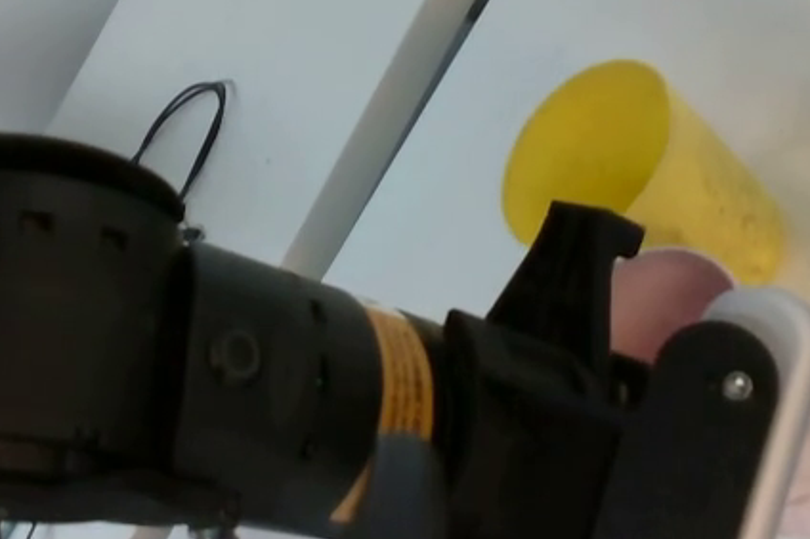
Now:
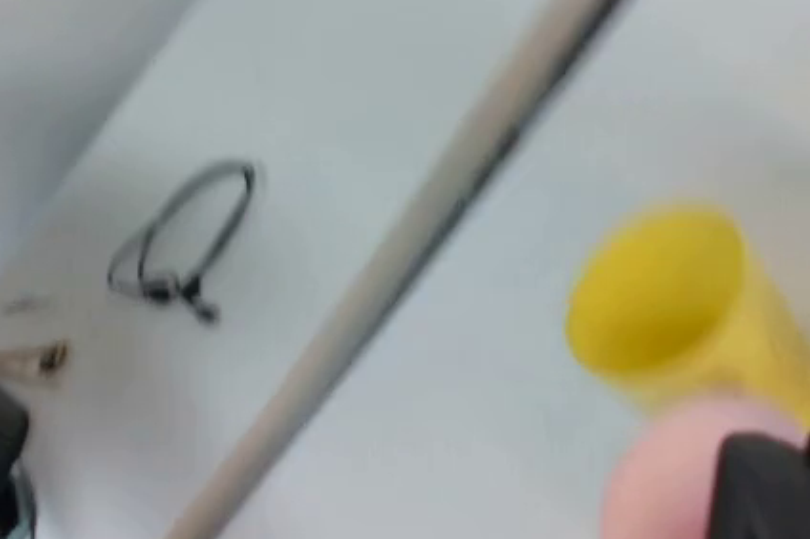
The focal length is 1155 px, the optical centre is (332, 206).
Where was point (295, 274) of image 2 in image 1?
[271, 184]
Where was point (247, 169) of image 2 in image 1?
[218, 88]
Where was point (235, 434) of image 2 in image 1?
hidden
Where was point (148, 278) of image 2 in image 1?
hidden
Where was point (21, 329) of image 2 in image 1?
hidden
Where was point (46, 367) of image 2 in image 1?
hidden
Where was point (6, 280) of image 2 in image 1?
hidden
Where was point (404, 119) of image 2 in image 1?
[363, 12]
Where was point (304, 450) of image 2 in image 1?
hidden
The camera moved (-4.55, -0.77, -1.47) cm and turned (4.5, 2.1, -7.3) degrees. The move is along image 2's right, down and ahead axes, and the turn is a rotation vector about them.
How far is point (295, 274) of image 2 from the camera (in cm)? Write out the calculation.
Same point in image 1: (271, 184)
Lens distortion: small
With the camera's turn undone = (271, 184) rotated by (-4.5, -2.1, 7.3) degrees = (226, 264)
Disparity in x = 226 - 295 = -69 px
Pixels from centre = 226 - 332 = -106 px
Depth = (focal length * move right - pixels from centre * move ahead) / disparity = (1155 * (-4.55) - (-106) * (-1.47)) / (-69) = (-5255.25 - 155.82) / (-69) = -5411.07 / (-69) = 78.4 cm
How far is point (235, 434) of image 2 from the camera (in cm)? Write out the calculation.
Same point in image 1: hidden, so can't triangulate
Depth ~ 72.6 cm
